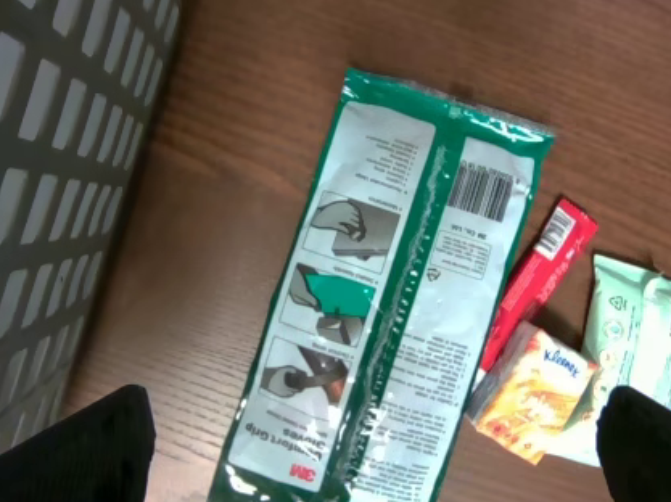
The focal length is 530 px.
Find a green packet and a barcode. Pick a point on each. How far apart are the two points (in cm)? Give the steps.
Green packet: at (340, 443), depth ≈ 31.9 cm
Barcode: at (483, 189), depth ≈ 32.8 cm
Offset in the image plane ≈ 18.0 cm
Depth offset = 32.8 - 31.9 = 0.9 cm
Total distance = √(offset in the image plane² + depth offset²) = √(18.0² + 0.9²) = 18.0 cm
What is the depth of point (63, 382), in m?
0.286
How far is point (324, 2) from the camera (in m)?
0.340
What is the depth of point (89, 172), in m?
0.224
